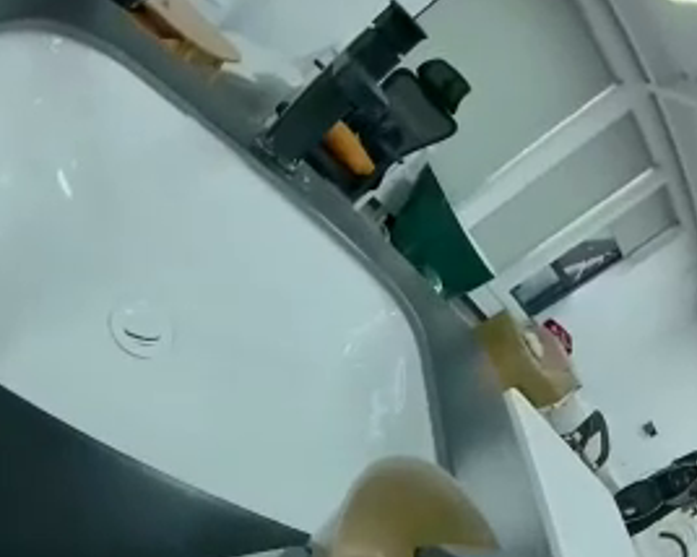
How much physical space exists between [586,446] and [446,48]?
3672 mm

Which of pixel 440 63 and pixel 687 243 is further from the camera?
pixel 687 243

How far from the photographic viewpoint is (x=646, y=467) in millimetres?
3492

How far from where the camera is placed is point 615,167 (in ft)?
11.635

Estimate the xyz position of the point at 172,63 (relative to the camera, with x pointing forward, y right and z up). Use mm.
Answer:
(367, -174, 220)

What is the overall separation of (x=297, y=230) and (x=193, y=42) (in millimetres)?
1631

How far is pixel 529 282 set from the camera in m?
4.316

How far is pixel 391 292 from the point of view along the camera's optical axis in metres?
0.429

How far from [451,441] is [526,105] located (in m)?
3.751

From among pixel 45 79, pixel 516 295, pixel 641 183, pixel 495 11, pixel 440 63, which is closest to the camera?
pixel 45 79

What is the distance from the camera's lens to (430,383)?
356 millimetres

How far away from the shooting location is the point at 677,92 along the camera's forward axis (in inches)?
103.24

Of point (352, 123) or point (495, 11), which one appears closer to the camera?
point (352, 123)

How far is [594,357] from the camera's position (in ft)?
14.810

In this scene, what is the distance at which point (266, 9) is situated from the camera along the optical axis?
2797mm

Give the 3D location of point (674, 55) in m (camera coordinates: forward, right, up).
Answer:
(2.595, 2.666, 2.010)

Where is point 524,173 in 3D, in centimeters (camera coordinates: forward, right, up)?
(357.8, 164.5, 104.4)

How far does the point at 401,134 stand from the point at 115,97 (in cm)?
199.9

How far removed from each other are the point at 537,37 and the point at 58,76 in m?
3.801

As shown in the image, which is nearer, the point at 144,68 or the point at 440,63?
the point at 144,68

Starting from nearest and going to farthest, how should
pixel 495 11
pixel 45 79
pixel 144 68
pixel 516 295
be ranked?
pixel 45 79, pixel 144 68, pixel 495 11, pixel 516 295

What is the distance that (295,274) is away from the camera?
1.029 ft

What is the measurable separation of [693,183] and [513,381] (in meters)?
2.831
